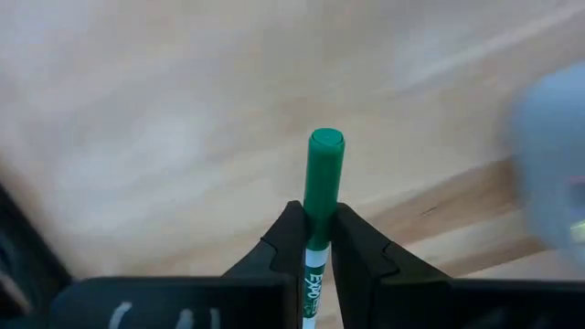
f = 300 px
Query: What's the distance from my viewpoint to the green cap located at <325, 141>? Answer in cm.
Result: Around 8.6 centimetres.
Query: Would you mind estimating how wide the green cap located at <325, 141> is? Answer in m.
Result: Around 0.010 metres.
